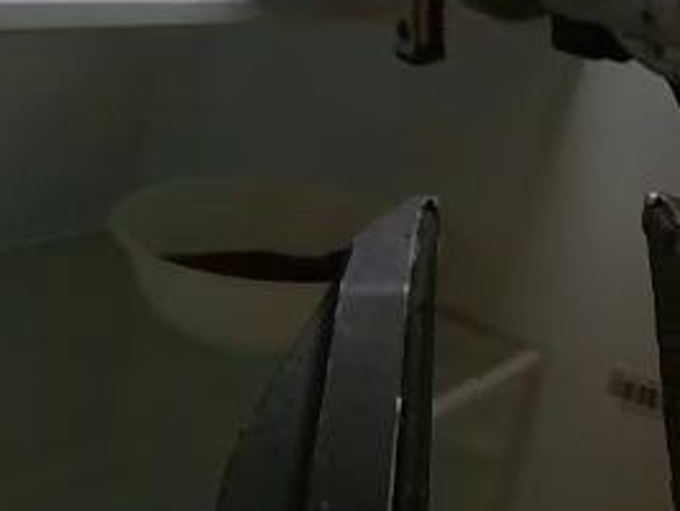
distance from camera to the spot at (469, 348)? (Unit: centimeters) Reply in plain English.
Looking through the camera, the spot at (469, 348) is about 51.4 cm away.

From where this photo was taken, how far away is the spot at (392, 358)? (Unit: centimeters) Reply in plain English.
Looking through the camera, the spot at (392, 358) is about 8.0 cm away.

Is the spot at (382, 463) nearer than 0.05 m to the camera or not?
No.

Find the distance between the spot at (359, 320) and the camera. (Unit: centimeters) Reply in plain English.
The depth of the spot at (359, 320) is 8.4 cm.

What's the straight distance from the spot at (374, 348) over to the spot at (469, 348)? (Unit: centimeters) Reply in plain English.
Going straight from the spot at (374, 348) to the spot at (469, 348) covers 43.8 cm.

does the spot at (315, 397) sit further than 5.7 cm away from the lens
Yes.

